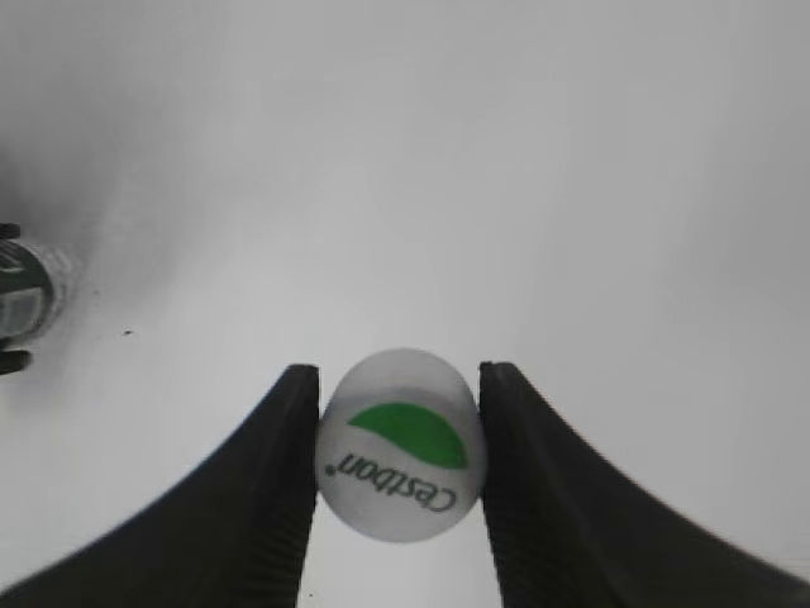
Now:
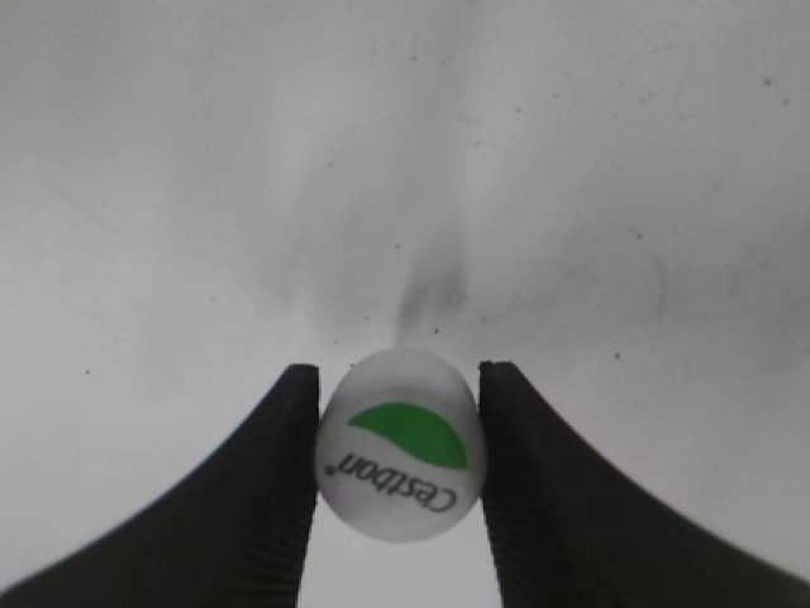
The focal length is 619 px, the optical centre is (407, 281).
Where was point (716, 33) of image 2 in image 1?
[541, 177]
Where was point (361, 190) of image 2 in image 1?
[414, 229]
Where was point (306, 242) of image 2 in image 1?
[393, 249]
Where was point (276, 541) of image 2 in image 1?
on the gripper
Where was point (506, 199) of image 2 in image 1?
[469, 233]
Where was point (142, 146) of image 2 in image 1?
[333, 212]
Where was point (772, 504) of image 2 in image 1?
[580, 362]
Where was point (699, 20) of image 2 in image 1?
[534, 172]
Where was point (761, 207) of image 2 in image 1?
[562, 238]
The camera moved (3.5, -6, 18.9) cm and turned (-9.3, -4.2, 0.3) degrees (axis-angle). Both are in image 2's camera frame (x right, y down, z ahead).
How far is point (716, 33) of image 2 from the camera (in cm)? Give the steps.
Match in image 1: (541, 177)
Lens distortion: small
Corrected for the turn = (541, 177) rotated by (9.3, 4.2, -0.3) degrees = (595, 66)
Shift in x = 595 - 716 = -121 px
Pixels from centre = 595 - 407 = 188 px
Depth = (focal length · move right - pixels from centre · move ahead) / shift = (619 · 3.5 - 188 · 18.9) / (-121) = (2166.5 - 3553.2) / (-121) = -1386.7 / (-121) = 11.5 cm
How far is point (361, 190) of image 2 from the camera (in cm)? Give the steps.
Match in image 1: (414, 229)
Lens distortion: small
Corrected for the turn = (414, 229) rotated by (9.3, 4.2, -0.3) degrees = (460, 125)
Shift in x = 460 - 361 = 99 px
Pixels from centre = 460 - 407 = 53 px
Depth = (focal length · move right - pixels from centre · move ahead) / shift = (619 · 3.5 - 53 · 18.9) / 99 = (2166.5 - 1001.7) / 99 = 1164.8 / 99 = 11.8 cm
